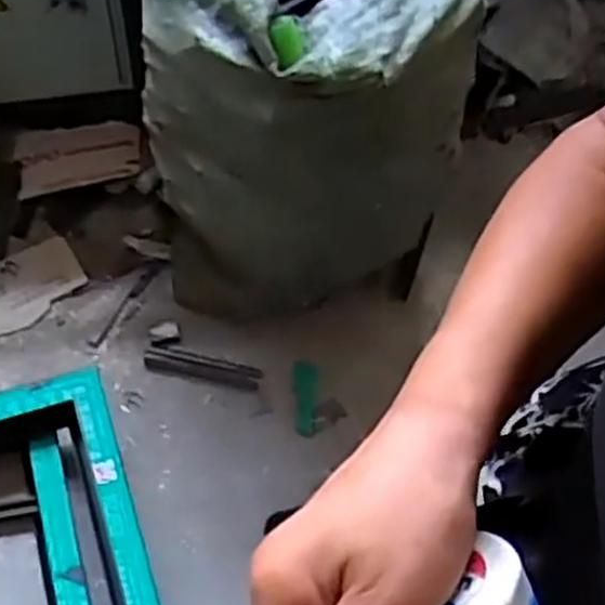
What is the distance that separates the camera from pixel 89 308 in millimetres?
1584

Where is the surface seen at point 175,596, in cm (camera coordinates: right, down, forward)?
(-20.6, 47.9, 137.8)

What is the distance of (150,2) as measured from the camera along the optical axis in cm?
109.5

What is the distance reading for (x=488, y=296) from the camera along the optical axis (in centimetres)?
36.0

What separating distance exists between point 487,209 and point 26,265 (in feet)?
2.845

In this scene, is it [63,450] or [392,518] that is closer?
[392,518]

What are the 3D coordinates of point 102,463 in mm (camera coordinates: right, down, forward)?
(-312, 251, 1326)

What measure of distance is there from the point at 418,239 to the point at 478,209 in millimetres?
146

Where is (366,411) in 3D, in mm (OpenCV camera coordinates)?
(111, 192, 1511)

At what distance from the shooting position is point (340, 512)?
292mm

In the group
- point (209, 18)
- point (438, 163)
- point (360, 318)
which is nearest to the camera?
point (209, 18)

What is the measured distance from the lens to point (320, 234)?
1285mm

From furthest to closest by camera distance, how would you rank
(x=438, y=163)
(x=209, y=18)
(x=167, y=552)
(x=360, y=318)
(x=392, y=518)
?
(x=360, y=318) → (x=167, y=552) → (x=438, y=163) → (x=209, y=18) → (x=392, y=518)

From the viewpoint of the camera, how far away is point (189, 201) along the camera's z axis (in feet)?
4.125

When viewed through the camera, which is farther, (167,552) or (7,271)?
(7,271)

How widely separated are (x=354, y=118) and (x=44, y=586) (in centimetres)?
86.9

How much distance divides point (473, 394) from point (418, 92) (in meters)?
0.843

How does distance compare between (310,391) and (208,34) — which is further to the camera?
(310,391)

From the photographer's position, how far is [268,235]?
128.1cm

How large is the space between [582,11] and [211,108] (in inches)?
40.84

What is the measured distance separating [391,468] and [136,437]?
1.239 meters

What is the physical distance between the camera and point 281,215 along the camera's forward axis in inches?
48.77

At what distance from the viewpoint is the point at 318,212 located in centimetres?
124.1
